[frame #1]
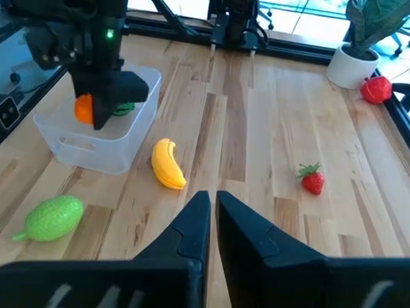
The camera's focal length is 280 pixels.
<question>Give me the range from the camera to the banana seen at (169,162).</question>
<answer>41.2 cm.</answer>
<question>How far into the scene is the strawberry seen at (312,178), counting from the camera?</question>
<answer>44.5 cm.</answer>
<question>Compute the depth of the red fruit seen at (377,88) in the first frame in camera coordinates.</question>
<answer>64.3 cm.</answer>
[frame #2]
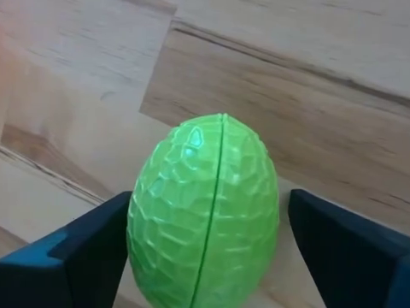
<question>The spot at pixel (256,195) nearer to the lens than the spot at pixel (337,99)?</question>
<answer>Yes.</answer>
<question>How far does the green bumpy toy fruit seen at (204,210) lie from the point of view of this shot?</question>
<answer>7.4 cm.</answer>
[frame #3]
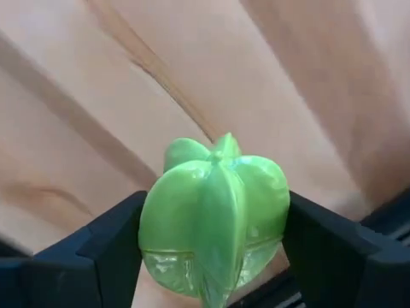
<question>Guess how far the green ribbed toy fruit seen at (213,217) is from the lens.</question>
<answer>8.4 cm.</answer>
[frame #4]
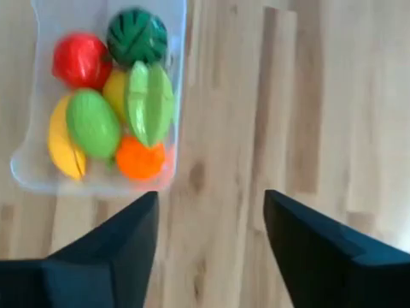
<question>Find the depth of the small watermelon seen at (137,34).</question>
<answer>27.4 cm.</answer>
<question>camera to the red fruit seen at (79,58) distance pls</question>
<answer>26.7 cm.</answer>
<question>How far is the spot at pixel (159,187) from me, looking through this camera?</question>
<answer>33.1 cm.</answer>
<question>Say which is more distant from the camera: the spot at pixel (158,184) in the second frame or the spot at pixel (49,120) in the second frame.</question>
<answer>The spot at pixel (49,120) in the second frame.</answer>
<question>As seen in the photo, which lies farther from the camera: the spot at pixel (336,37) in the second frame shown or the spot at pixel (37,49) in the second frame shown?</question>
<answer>The spot at pixel (37,49) in the second frame shown.</answer>
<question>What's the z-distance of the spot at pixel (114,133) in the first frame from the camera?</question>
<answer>46.6 cm.</answer>
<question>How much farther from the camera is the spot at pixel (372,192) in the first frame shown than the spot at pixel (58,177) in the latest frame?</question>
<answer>16.7 cm.</answer>
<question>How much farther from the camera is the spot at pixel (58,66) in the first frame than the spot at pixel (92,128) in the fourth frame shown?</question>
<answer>4.9 cm.</answer>
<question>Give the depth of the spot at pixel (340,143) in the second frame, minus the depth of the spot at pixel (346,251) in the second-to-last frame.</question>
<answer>3.9 cm.</answer>
